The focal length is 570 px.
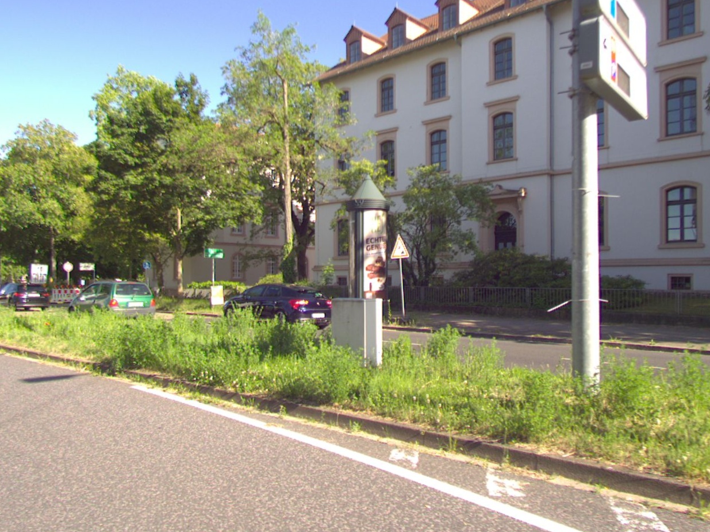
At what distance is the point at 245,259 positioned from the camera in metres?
40.1

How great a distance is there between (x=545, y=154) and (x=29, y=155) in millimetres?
44879

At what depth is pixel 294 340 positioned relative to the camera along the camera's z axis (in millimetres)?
8936

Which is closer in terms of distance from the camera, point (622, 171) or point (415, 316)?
point (415, 316)

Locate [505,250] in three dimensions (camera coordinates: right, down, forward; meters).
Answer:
(7.23, -0.71, 27.70)

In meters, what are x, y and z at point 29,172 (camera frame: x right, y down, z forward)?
(-27.79, -7.80, 48.66)

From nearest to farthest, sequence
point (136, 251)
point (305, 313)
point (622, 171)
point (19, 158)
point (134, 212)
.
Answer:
point (305, 313) → point (622, 171) → point (134, 212) → point (136, 251) → point (19, 158)

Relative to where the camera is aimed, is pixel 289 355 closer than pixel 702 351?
No

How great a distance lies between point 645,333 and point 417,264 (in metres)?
15.6

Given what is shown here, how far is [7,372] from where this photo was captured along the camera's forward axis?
9.05 meters

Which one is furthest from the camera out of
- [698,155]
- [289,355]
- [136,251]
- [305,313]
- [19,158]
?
[19,158]

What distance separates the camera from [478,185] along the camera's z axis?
1101 inches

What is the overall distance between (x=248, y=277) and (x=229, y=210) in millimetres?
19453

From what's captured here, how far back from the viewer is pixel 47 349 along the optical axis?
10.6m

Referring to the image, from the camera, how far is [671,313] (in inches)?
727

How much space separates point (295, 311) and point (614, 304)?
10890 mm

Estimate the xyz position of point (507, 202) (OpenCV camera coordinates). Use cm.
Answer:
(716, -288, 2691)

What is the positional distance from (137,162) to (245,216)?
6.47m

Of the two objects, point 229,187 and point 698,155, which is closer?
point 698,155

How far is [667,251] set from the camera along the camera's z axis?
74.8 feet

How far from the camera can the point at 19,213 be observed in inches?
1933

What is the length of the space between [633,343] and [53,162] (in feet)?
161

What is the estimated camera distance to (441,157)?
100ft
